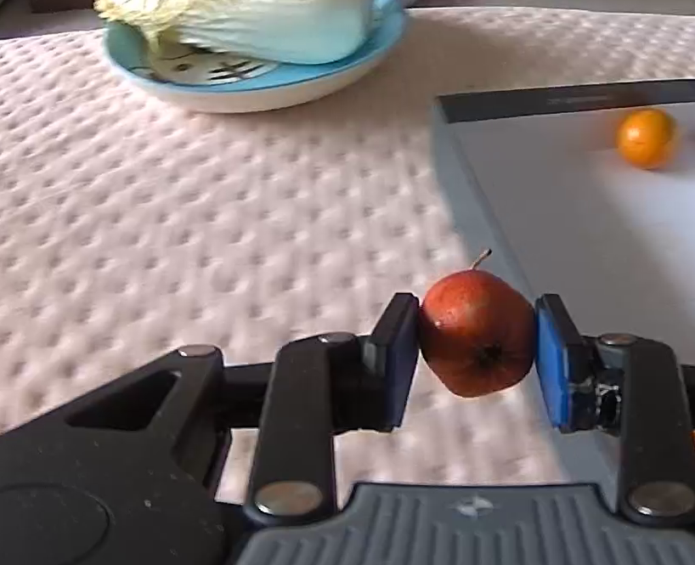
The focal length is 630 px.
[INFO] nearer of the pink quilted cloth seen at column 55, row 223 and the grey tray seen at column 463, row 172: the grey tray
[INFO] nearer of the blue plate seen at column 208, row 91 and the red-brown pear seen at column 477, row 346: the red-brown pear
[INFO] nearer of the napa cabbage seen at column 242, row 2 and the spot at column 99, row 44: the napa cabbage seen at column 242, row 2
